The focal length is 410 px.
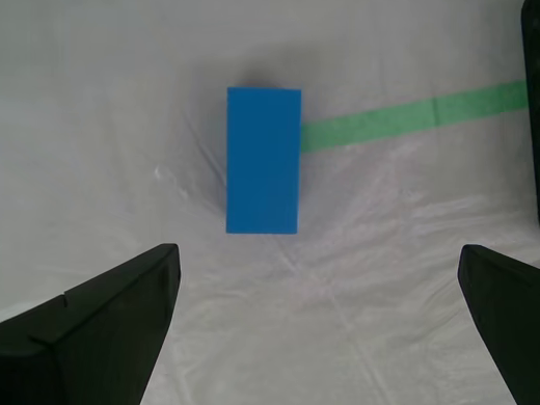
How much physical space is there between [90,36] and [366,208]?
0.20 metres

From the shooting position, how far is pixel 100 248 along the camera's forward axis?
26.2cm

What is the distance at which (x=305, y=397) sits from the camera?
28.6 cm

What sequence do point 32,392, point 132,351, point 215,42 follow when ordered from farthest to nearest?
point 215,42 > point 132,351 > point 32,392

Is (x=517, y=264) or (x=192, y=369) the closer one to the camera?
(x=517, y=264)

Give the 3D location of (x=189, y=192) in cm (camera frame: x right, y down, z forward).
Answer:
(-5.0, -0.6, 25.9)

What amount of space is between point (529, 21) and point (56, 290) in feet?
1.13

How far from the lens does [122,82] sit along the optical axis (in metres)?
0.25

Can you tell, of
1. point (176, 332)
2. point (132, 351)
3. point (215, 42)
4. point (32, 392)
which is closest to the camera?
point (32, 392)

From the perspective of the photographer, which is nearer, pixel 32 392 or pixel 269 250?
pixel 32 392

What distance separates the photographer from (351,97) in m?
0.25

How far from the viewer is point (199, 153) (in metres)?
0.26

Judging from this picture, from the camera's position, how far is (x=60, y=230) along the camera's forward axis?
0.851ft

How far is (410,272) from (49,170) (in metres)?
0.24

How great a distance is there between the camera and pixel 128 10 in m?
0.24

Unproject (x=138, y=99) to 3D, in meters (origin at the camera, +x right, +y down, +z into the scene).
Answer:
(-0.079, -0.063, 0.248)

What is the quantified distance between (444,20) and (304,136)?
4.50 inches

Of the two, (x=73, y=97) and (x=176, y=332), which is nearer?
(x=73, y=97)

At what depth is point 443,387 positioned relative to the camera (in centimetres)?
28.9

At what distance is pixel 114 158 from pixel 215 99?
0.07 metres

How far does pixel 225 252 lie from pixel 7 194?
0.458 feet

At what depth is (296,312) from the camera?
10.87 inches

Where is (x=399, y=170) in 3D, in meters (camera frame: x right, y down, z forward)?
(0.085, -0.021, 0.263)
